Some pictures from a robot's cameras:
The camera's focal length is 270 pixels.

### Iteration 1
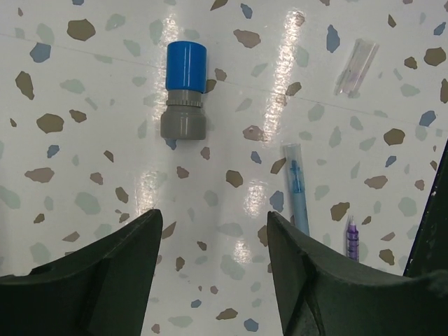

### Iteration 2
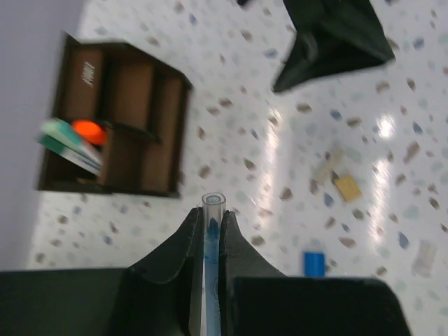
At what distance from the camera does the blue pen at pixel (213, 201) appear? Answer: 5.3 inches
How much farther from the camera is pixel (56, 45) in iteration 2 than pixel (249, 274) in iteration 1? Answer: 10.9 inches
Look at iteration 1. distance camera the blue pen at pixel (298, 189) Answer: 8.6 inches
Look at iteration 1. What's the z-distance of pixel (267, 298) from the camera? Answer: 9.7 inches
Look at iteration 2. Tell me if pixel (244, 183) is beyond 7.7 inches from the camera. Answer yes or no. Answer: Yes
